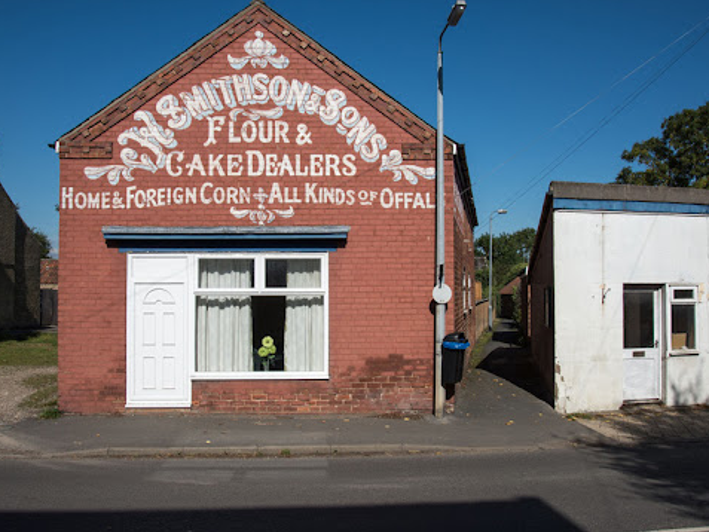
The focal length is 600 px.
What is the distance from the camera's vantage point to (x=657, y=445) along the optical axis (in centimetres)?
924

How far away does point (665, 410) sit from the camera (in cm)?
1136

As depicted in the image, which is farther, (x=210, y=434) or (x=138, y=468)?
(x=210, y=434)

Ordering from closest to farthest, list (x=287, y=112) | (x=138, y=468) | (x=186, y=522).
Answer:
(x=186, y=522)
(x=138, y=468)
(x=287, y=112)

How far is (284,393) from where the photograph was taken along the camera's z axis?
10.6m

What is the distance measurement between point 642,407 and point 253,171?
8.65 metres

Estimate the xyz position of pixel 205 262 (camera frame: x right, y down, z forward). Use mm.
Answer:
(-2726, -69, 10906)

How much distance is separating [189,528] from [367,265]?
6.02 meters

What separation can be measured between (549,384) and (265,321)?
601 cm

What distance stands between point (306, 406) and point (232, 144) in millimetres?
4889

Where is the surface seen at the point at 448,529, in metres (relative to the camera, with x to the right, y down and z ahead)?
(0.86, 2.44, 5.52)

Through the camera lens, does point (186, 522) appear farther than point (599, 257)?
No

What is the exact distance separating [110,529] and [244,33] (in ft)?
28.2

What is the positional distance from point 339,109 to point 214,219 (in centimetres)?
302

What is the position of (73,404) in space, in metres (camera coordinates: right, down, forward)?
(-5.00, 2.47, 10.56)

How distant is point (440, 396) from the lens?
10.5 m

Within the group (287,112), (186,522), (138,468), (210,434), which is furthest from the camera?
(287,112)

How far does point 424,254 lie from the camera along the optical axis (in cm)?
1079

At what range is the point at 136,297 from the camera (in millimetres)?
10668

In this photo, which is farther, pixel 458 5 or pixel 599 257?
pixel 599 257

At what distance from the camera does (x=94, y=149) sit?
34.9ft

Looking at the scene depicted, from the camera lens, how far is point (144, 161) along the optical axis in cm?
1071

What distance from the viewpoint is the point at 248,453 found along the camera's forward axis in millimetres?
8476
